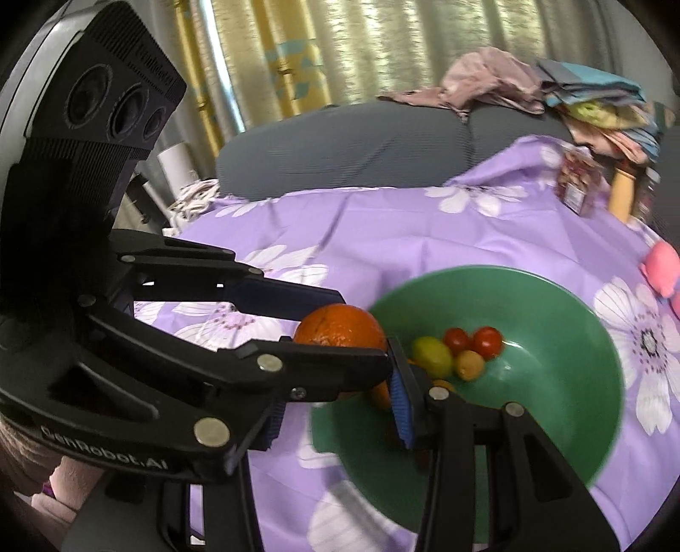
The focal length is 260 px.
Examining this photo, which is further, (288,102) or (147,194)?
(147,194)

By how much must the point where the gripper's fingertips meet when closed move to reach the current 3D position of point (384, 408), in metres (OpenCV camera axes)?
(0.030, 0.060, 0.045)

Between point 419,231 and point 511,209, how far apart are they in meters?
0.180

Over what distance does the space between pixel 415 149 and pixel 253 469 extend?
634 millimetres

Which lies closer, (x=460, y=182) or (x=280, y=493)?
(x=280, y=493)

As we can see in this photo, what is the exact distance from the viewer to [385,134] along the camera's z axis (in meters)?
0.546

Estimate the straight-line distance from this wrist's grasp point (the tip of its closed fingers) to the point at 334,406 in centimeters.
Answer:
3.9

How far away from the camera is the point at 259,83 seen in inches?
34.29

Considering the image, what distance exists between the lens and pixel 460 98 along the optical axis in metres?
0.446

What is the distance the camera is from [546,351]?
6.58 inches

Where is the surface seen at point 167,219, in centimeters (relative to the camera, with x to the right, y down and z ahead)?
(-105.2, -35.3, 129.1)

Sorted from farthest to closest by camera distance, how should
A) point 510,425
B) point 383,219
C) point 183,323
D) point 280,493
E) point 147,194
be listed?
point 147,194 → point 383,219 → point 183,323 → point 280,493 → point 510,425

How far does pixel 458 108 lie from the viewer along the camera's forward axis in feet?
1.536

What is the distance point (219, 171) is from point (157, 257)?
2.666ft

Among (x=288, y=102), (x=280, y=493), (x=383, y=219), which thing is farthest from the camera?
(x=288, y=102)

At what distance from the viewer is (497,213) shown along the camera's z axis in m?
0.379

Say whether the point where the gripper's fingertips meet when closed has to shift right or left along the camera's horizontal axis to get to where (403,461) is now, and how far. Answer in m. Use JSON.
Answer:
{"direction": "right", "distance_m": 0.043}

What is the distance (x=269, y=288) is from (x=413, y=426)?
0.268 feet

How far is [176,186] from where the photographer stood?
3.588 feet

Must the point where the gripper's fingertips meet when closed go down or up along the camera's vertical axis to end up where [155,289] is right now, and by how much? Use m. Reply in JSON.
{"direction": "up", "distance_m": 0.031}

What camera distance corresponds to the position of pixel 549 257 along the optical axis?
0.257 metres

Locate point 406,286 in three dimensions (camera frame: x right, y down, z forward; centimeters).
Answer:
(5.1, 0.7, 20.2)

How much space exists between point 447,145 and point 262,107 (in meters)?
0.867

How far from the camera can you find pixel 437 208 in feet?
1.433

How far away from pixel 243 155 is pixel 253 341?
2.616 feet

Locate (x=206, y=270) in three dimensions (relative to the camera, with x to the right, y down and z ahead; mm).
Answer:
(-60, -3, 105)

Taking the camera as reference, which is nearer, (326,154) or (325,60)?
(326,154)
